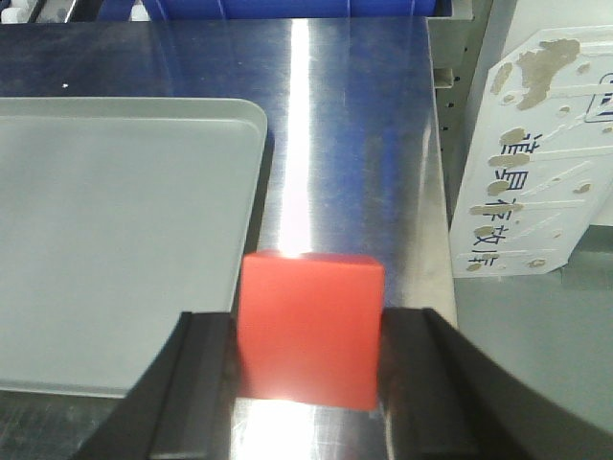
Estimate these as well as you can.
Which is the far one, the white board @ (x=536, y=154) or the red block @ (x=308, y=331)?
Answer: white board
